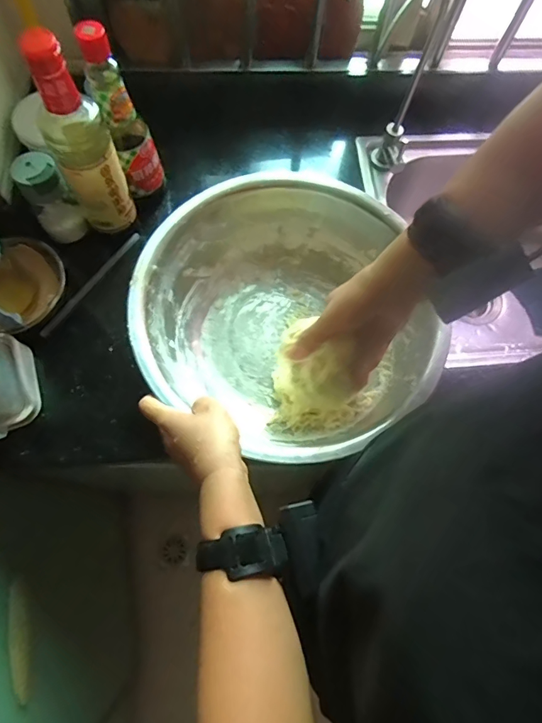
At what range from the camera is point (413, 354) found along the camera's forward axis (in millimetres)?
492

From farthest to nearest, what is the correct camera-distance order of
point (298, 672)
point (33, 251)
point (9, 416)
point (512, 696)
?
point (33, 251)
point (9, 416)
point (298, 672)
point (512, 696)

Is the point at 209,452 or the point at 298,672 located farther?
the point at 209,452

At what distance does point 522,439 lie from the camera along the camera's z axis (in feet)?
0.620

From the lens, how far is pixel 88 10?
0.557 meters

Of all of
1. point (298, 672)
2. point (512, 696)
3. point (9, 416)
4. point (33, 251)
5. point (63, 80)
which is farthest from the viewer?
point (33, 251)

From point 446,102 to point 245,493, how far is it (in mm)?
734

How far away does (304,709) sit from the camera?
0.925 feet

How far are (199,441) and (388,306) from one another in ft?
0.666

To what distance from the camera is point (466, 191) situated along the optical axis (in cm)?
31.7

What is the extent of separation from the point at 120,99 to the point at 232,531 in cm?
48.0

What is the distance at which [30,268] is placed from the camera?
556 millimetres

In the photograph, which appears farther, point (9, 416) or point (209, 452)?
point (9, 416)

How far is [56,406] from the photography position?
51.9 cm

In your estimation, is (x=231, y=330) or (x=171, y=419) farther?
(x=231, y=330)

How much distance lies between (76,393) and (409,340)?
0.409 meters

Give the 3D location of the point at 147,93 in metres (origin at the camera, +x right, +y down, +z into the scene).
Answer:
(-0.196, -0.426, 0.681)

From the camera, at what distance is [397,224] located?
1.683ft

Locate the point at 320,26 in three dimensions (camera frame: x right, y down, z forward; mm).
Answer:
(74, -497, 636)

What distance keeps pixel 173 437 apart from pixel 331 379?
0.544 ft

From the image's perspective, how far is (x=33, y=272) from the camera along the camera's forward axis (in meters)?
0.558

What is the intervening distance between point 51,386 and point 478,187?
1.635 feet

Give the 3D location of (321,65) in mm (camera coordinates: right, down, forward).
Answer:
(79, -462, 667)
